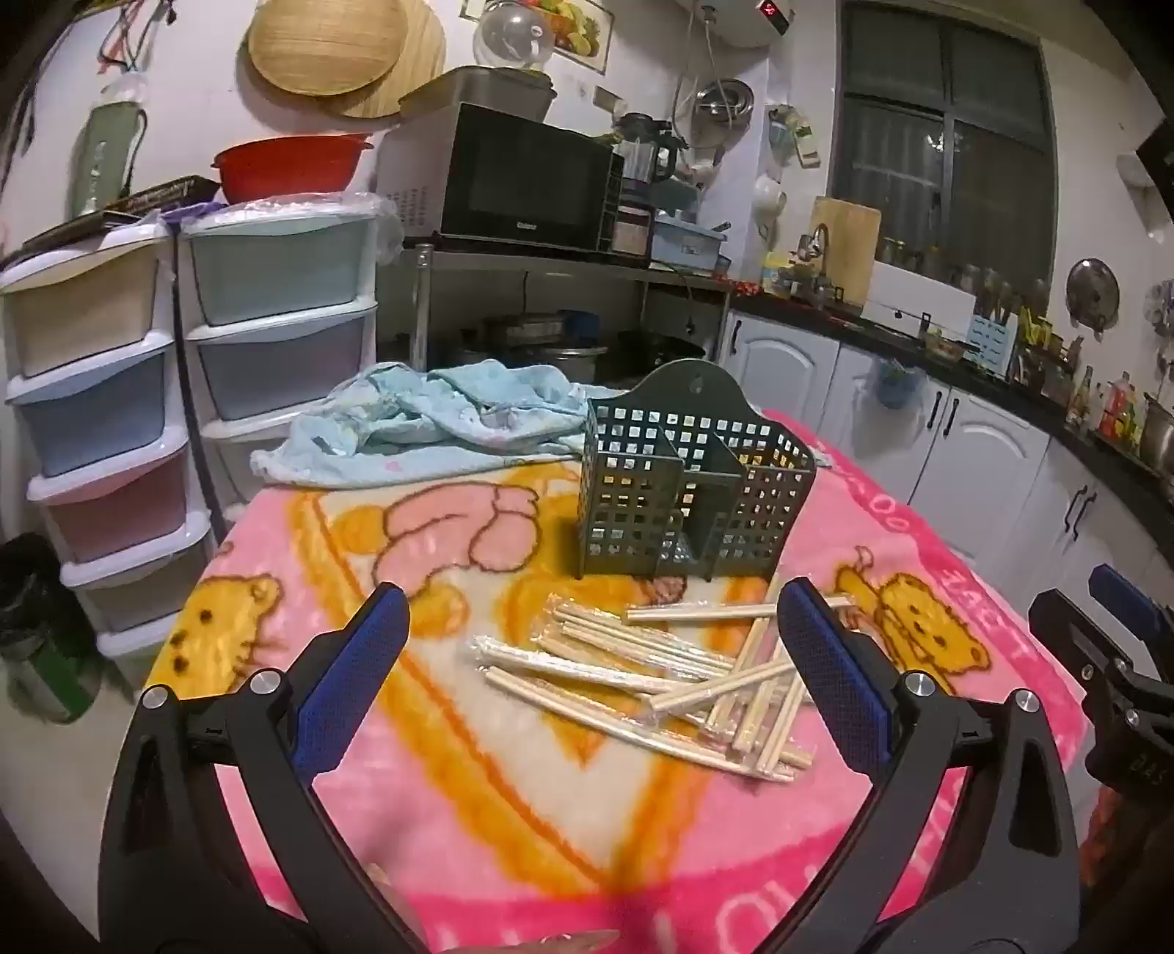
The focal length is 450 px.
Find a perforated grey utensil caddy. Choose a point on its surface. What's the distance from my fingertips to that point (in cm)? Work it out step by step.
Where the fingertips would meet: pixel (585, 585), depth ≈ 13.1 cm
Perforated grey utensil caddy: pixel (695, 485), depth ≈ 34.1 cm
Forward = object depth − fingertip depth = 34.1 − 13.1 = 21.0 cm
Right of the fingertips ≈ 8.3 cm
Down from the fingertips ≈ -2.1 cm
Total distance = √(forward² + right² + down²) = √(21.0² + 8.3² + (-2.1)²) = 22.7 cm
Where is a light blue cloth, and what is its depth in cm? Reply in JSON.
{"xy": [389, 425], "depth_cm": 44.4}
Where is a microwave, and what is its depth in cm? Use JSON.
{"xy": [467, 173], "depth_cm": 64.0}
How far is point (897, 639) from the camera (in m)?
0.30
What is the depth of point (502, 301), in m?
1.24
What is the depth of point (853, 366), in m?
1.26
